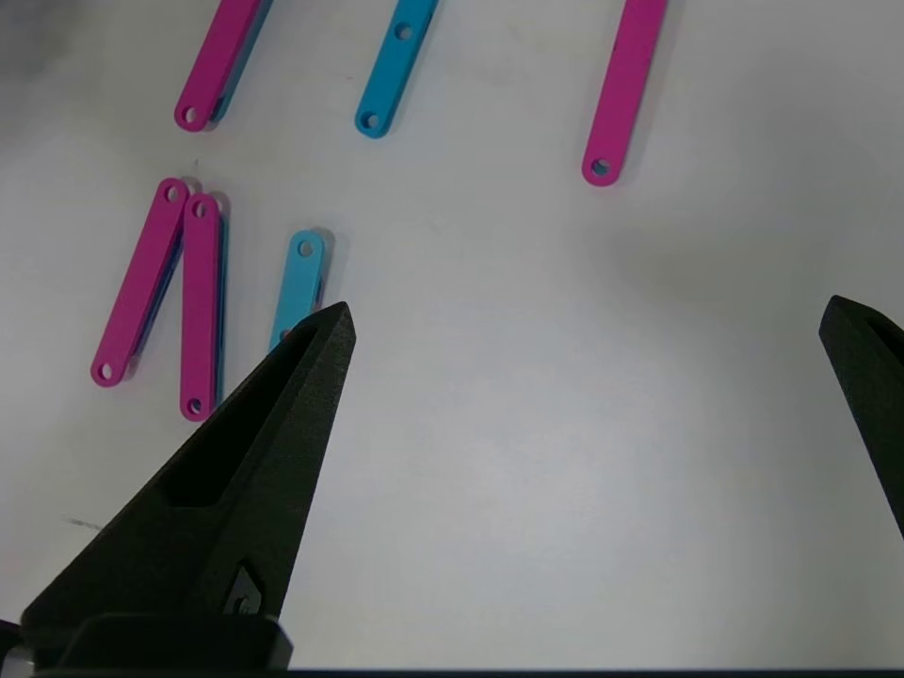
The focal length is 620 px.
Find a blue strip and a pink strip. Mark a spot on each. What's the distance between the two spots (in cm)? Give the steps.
Blue strip: at (374, 106), depth ≈ 32.8 cm
Pink strip: at (153, 250), depth ≈ 35.0 cm
Gap across the image ≈ 15.2 cm
Depth gap = 35.0 - 32.8 = 2.2 cm
Distance = sqrt(gap across the image^2 + depth gap^2) = sqrt(15.2^2 + 2.2^2) = 15.4 cm
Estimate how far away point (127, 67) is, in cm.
36.2
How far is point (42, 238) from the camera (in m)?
0.374
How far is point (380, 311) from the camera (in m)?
0.338
